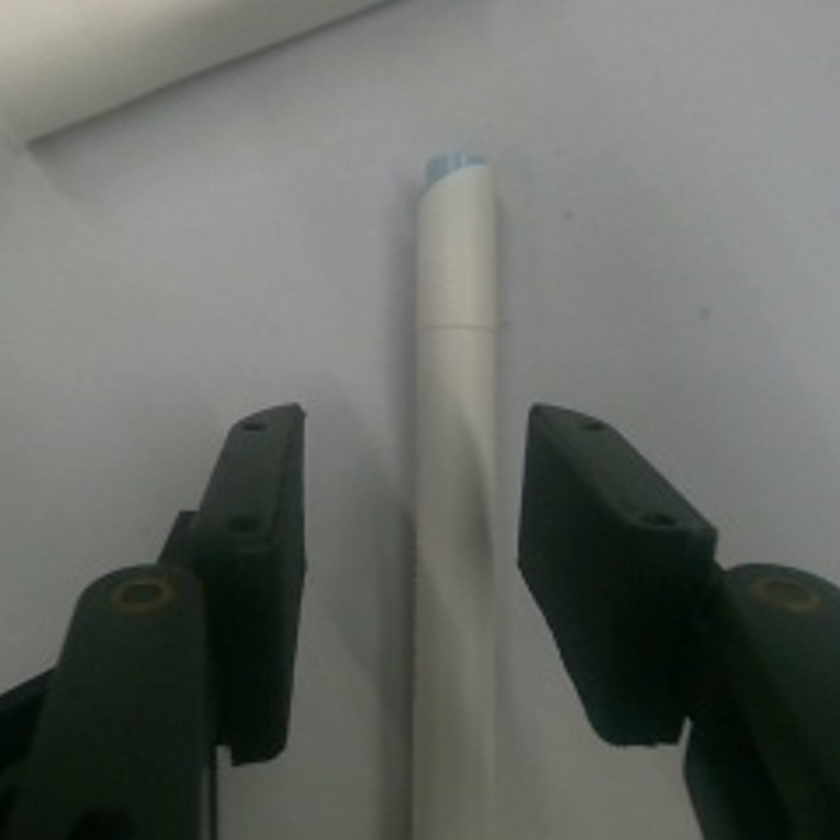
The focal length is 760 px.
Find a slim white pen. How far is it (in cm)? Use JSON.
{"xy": [456, 456], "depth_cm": 12.2}
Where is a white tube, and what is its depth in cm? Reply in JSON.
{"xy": [117, 43], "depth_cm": 10.6}
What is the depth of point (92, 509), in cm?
12.4
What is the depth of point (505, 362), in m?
0.13
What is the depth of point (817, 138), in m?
0.14
